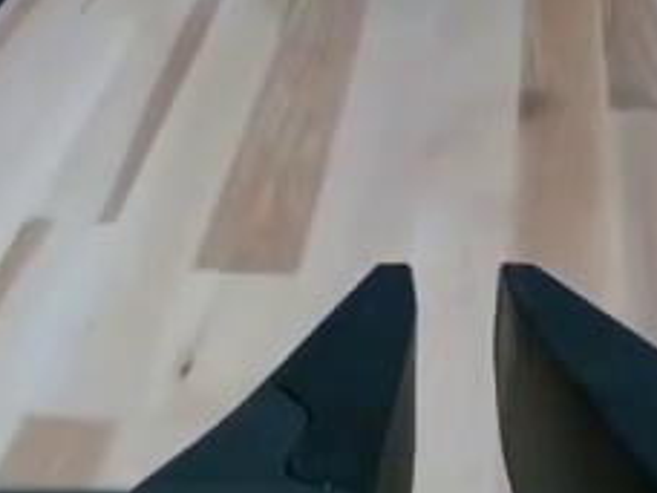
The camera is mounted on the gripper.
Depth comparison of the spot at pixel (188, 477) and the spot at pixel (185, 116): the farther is the spot at pixel (185, 116).
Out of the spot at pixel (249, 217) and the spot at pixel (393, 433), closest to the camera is the spot at pixel (393, 433).
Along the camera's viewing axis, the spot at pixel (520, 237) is 39.2cm out.
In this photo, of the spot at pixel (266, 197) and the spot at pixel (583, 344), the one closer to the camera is the spot at pixel (583, 344).
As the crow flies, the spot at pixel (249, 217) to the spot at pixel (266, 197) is 1.4cm.
